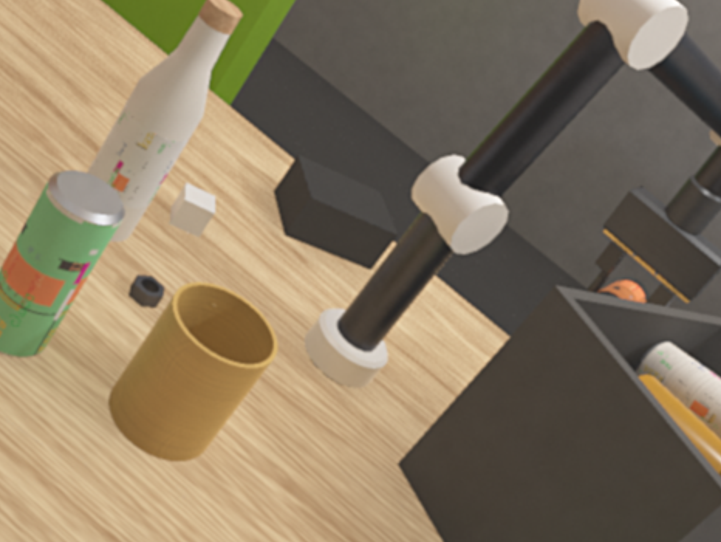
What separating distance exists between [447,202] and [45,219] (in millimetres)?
330

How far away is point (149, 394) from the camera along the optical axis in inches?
25.17

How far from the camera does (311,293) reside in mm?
958

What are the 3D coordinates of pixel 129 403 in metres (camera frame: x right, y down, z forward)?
(-0.161, 0.092, 0.651)

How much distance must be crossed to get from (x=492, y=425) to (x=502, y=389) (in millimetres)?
30

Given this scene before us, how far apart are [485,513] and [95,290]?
363mm

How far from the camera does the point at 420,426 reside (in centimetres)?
88.6

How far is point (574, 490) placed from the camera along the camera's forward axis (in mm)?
692

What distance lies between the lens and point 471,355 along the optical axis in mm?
1061

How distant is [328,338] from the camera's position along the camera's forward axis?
84.7 cm

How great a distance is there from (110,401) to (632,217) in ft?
2.202

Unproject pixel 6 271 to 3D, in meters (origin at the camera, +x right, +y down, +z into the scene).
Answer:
(-0.235, 0.000, 0.622)

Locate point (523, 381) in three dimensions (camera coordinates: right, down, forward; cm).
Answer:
(12.9, 8.7, 73.5)

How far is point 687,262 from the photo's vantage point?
106.0 centimetres

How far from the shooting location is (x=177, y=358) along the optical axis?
0.623m

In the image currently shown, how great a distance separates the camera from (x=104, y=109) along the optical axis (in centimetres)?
100.0
